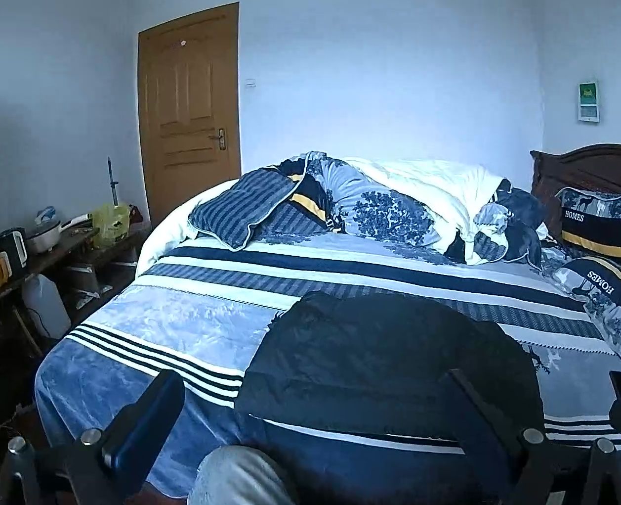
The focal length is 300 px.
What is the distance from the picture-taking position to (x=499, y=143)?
1952 millimetres

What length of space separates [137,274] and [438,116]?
2.194m

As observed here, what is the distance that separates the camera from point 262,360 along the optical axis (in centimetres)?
49.4

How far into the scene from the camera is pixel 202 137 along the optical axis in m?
2.325

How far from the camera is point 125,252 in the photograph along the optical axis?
1.814 meters

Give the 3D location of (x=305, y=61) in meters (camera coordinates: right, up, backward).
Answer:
(-0.034, 1.459, -1.978)

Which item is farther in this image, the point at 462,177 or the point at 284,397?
the point at 462,177

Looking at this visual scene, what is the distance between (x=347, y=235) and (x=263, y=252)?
0.372 m

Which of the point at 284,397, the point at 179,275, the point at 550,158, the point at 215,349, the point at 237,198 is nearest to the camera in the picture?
the point at 284,397

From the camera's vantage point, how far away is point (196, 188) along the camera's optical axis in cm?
252.2

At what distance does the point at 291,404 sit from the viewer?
1.412 ft

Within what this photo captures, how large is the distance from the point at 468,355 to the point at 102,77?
9.395 ft

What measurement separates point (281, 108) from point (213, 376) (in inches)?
83.00

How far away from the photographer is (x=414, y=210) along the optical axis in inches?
45.79

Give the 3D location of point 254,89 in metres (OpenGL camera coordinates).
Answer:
(-0.429, 1.291, -2.116)

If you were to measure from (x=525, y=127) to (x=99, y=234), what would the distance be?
10.318 feet

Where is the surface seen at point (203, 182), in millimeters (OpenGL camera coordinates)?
(-923, 622, -2494)

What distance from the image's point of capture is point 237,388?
0.511 m

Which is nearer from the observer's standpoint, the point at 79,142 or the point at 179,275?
the point at 179,275

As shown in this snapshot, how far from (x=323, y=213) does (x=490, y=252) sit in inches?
27.97

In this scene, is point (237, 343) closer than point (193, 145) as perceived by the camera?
Yes

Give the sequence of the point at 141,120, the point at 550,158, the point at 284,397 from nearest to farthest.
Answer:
the point at 284,397 < the point at 550,158 < the point at 141,120

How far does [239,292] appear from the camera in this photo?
84.3 cm
